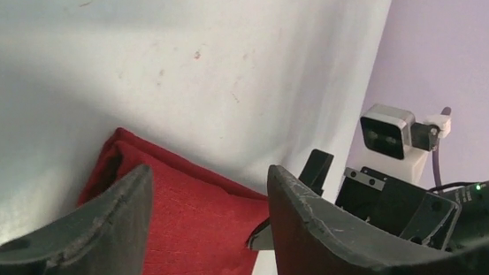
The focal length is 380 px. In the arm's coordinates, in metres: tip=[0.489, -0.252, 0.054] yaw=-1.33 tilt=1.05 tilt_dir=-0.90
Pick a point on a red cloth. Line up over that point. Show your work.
Red cloth: at (209, 210)
Going straight down, the gripper lands at: (142, 147)
Offset right in the picture ≈ 0.049 m
Offset up in the picture ≈ -0.072 m
Picture right, in the arm's axes = (cos(yaw), sin(yaw)) = (cos(-1.33), sin(-1.33)) = (0.238, -0.971)
Picture up, in the arm's axes = (-sin(yaw), cos(yaw)) = (0.971, 0.238)
Move = offset right × picture right + offset up × picture up = 0.049 × (0.238, -0.971) + (-0.072) × (0.971, 0.238) = (-0.058, -0.065) m
Goal = tip + move = (0.489, -0.252) + (-0.058, -0.065) = (0.431, -0.317) m
Distance to move = √((-0.058)² + (-0.065)²) = 0.087 m
Already lined up (within 0.02 m)? 0.087 ≥ 0.02, so no
